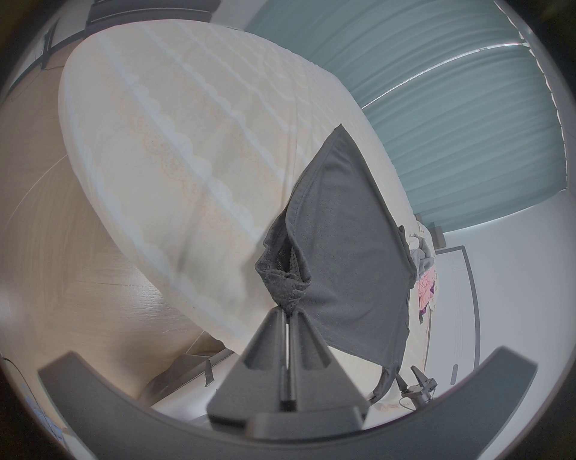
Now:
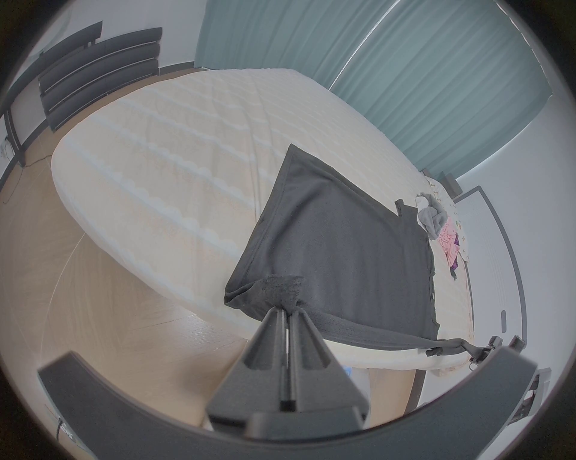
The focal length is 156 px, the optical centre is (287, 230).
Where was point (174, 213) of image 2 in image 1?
[183, 143]
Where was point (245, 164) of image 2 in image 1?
[283, 132]
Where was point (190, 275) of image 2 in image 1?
[175, 237]
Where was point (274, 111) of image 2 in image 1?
[317, 101]
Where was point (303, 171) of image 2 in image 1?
[335, 168]
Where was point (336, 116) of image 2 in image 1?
[364, 134]
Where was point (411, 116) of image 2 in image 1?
[424, 162]
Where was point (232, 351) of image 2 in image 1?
[183, 337]
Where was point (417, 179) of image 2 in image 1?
[411, 220]
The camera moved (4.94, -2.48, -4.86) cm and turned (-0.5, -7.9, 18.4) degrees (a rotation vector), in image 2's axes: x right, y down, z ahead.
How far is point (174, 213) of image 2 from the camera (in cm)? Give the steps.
Match in image 1: (183, 143)
Lens distortion: too large to triangulate
Depth ≈ 17.0 cm
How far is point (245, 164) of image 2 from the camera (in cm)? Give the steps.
Match in image 1: (283, 132)
Lens distortion: too large to triangulate
Depth ≈ 25.1 cm
